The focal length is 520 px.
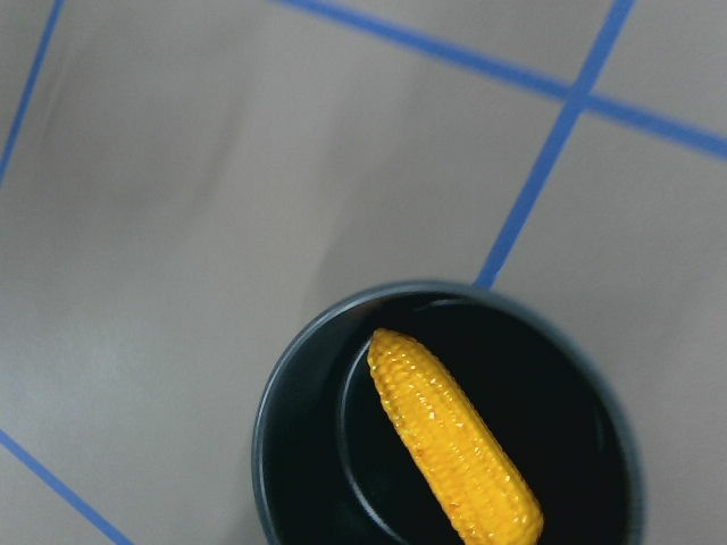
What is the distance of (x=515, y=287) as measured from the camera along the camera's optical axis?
0.309m

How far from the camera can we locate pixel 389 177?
339 mm

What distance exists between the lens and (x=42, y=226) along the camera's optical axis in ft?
1.471

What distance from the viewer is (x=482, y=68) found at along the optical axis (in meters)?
0.314

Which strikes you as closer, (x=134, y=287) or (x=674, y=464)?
(x=674, y=464)

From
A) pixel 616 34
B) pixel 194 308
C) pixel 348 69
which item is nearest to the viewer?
pixel 616 34

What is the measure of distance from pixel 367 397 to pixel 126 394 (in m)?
0.205

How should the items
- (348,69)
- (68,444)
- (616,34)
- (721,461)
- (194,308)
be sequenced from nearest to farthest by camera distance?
1. (721,461)
2. (616,34)
3. (348,69)
4. (194,308)
5. (68,444)

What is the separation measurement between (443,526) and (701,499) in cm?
14.2

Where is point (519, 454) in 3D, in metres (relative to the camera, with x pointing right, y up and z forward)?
(0.090, -0.107, 0.303)

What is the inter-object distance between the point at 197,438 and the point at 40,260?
0.695ft

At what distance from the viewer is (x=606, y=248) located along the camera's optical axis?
11.53 inches

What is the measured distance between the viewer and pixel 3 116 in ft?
1.541

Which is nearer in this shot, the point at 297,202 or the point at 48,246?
the point at 297,202

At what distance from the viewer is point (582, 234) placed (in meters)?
0.297

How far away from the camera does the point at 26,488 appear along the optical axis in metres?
0.441

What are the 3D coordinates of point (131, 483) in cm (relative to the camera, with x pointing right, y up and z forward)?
(-18.0, -16.4, 40.4)

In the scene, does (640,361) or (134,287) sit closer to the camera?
(640,361)

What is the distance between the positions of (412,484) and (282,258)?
0.171 m

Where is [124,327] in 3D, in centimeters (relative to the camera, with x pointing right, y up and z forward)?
(-18.8, -4.5, 41.1)

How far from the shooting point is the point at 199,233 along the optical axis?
389mm

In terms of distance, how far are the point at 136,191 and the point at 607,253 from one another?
0.342 metres

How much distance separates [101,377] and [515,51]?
15.15 inches
